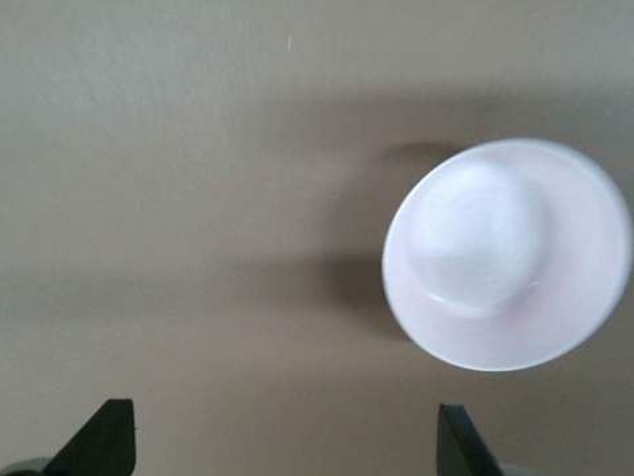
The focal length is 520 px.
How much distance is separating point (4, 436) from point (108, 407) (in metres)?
0.253

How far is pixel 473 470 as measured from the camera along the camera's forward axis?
0.379 ft

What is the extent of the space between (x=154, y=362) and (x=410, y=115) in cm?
21.0

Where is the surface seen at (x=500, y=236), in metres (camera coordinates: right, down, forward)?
(0.102, -0.001, 0.287)

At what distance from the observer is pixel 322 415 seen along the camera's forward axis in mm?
322

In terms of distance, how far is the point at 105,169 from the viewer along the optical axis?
0.940 ft

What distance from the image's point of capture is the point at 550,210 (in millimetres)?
278

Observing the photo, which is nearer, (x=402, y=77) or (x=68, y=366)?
(x=402, y=77)

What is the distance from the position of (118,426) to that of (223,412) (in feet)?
0.634

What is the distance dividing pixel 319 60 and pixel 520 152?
115 mm

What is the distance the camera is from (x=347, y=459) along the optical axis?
330mm

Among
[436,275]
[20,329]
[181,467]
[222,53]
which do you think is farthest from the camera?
[181,467]

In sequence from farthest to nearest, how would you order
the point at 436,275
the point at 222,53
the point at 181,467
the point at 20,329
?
1. the point at 181,467
2. the point at 20,329
3. the point at 436,275
4. the point at 222,53

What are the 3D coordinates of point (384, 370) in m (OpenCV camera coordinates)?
(0.041, 0.081, 0.314)

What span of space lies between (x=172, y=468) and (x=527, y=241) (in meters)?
0.263

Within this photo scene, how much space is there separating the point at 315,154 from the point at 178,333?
0.135 m

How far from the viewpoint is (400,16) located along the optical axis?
0.264 meters

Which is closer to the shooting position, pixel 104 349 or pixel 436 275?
pixel 436 275

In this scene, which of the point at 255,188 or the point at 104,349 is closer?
the point at 255,188

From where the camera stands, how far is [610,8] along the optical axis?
0.261 meters

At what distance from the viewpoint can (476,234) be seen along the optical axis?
28.7 centimetres

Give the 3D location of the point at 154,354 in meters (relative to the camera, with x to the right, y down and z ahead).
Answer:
(-0.099, 0.071, 0.314)

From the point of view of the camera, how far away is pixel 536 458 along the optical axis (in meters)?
0.327
